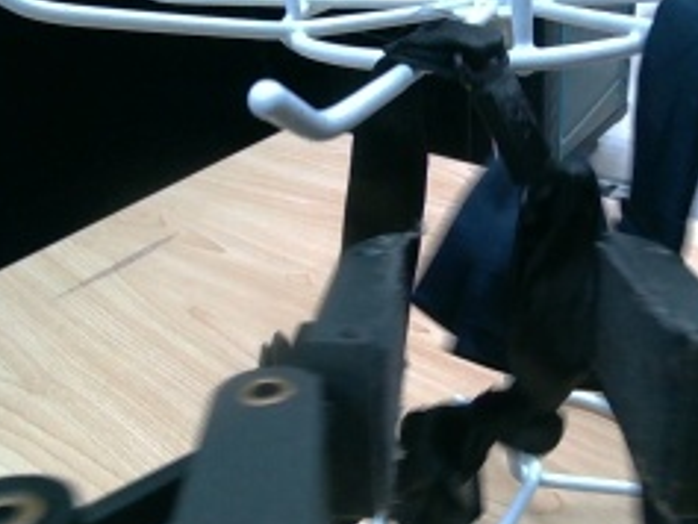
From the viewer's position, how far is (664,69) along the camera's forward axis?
9.9 cm

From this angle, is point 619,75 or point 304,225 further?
point 619,75

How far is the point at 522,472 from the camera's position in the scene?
23.9cm

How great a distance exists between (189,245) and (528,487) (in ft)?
1.06

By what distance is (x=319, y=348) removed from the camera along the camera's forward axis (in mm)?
74

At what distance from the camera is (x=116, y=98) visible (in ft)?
3.68

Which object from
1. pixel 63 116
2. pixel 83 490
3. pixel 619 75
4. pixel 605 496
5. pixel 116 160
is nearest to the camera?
pixel 605 496

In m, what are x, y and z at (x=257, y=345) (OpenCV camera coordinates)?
(-0.050, 0.047, 0.376)

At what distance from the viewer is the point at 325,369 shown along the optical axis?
0.243 ft

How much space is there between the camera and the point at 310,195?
518mm

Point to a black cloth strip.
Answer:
(537, 269)

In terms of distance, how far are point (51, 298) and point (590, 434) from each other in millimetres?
353

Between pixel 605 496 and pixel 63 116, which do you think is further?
pixel 63 116

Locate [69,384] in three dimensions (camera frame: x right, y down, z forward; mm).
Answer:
(-150, 67, 379)

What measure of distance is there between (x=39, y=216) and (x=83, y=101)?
19.3cm

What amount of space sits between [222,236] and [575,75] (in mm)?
1419

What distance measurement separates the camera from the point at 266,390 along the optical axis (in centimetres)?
7.3

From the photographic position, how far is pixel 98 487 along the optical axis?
0.31 meters
